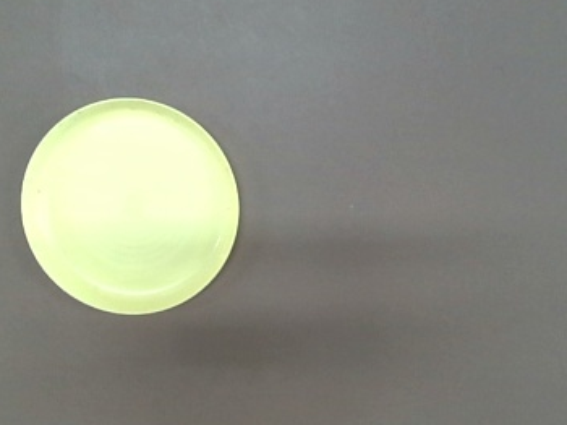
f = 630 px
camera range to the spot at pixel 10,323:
54.9 centimetres
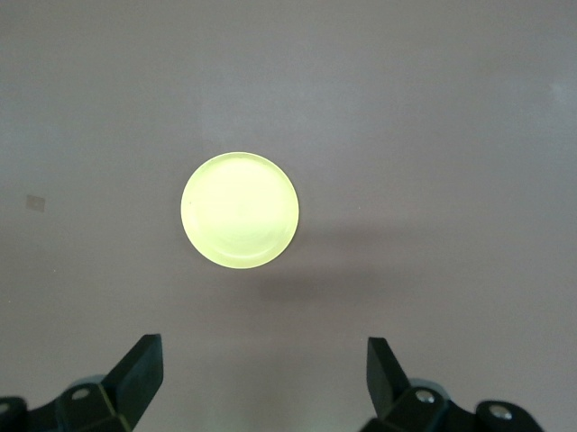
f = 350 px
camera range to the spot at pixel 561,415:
60.7 centimetres
